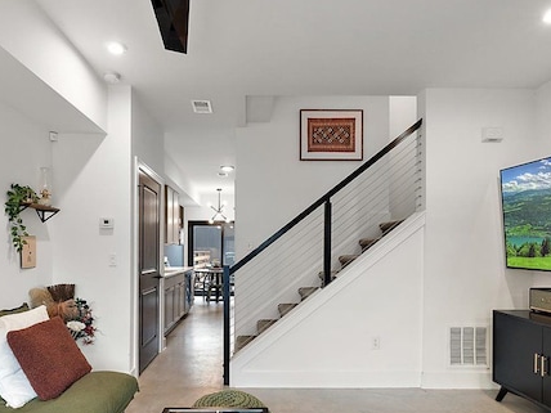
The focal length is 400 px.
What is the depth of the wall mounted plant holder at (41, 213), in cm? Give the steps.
Edge pixels: (21, 204), (59, 211)
Physical size ~ 32.7 cm
Size in pixels = sqrt((59 - 21)**2 + (211 - 204)**2) = 39 px
Distance = focal length * physical size / size in pixels = 400 * 32.7 / 39 = 335.4 cm
